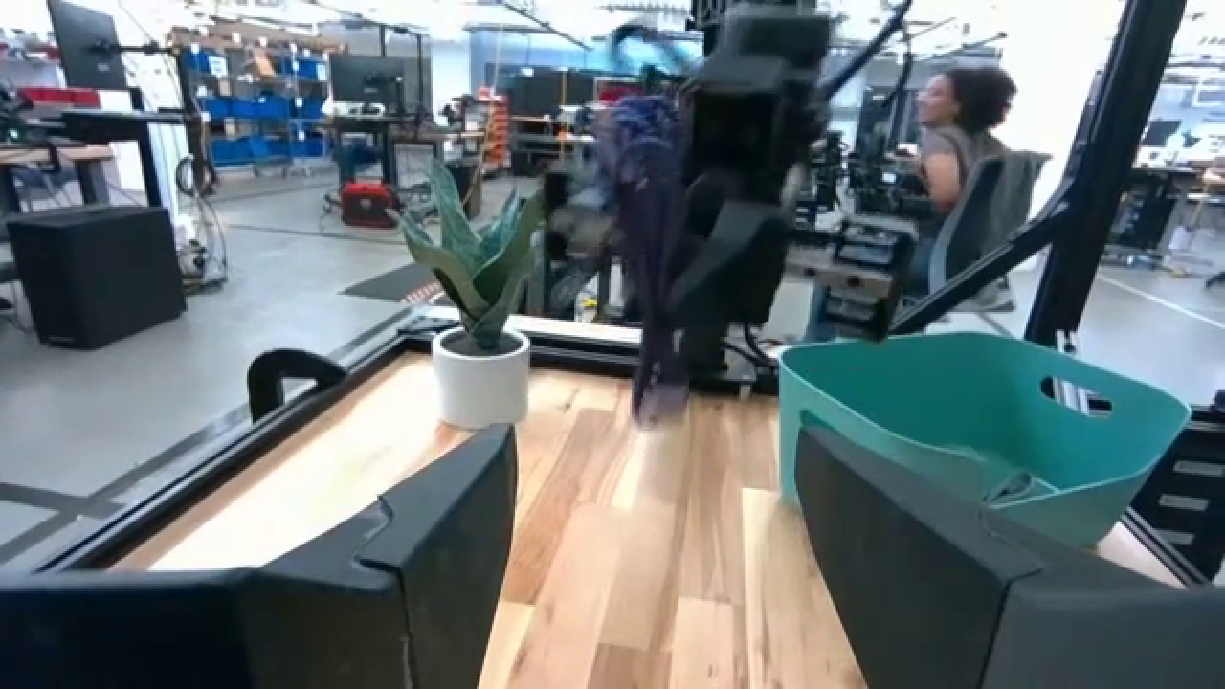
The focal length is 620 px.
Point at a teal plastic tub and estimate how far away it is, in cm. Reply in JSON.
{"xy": [933, 399], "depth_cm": 57.0}
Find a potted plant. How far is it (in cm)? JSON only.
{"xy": [479, 259], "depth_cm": 57.0}
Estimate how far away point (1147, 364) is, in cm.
298.2
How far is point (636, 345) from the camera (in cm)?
80.7
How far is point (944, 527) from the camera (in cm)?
7.0
